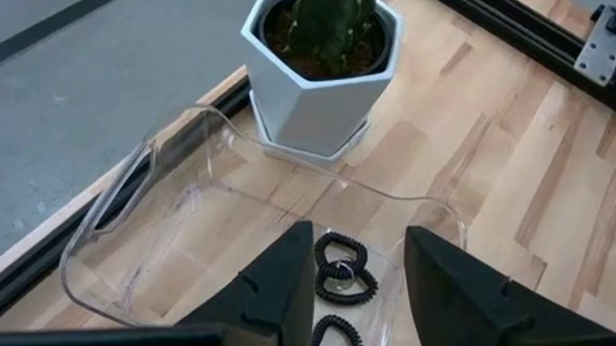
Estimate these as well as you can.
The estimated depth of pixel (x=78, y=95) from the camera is 1432 mm.
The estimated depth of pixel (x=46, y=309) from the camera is 358 mm.
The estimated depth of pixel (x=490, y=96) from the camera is 546 mm.
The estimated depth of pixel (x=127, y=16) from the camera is 1623 mm.
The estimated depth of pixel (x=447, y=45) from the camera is 580 mm.
